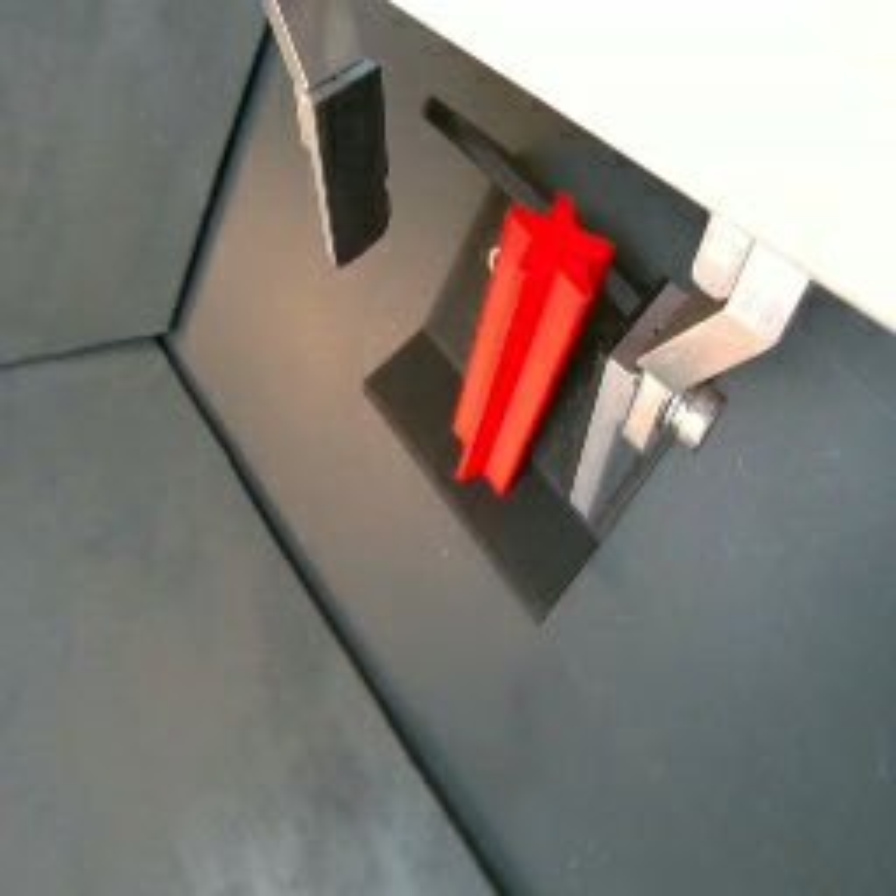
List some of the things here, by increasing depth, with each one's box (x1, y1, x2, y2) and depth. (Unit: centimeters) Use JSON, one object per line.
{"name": "red star-shaped block", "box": [455, 196, 612, 494], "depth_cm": 16.9}
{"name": "black plastic holder", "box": [364, 98, 651, 620], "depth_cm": 24.4}

